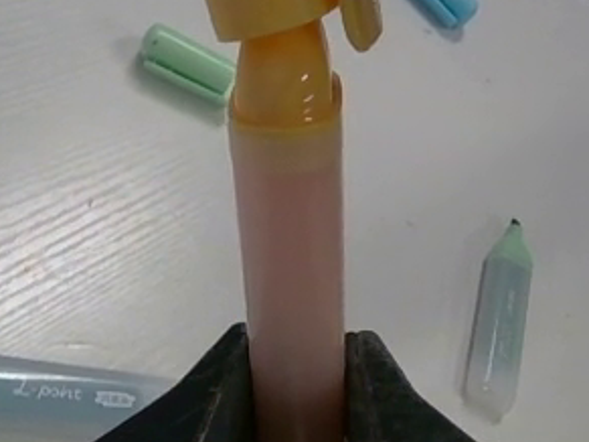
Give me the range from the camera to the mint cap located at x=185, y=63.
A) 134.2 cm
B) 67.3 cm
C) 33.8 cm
C
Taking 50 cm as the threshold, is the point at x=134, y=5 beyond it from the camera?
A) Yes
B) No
B
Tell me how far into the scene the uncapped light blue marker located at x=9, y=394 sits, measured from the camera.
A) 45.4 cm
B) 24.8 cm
B
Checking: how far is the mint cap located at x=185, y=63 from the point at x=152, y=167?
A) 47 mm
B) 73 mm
A
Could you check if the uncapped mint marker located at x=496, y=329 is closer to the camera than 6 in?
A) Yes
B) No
B
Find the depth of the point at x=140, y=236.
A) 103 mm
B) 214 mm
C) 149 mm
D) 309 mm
D
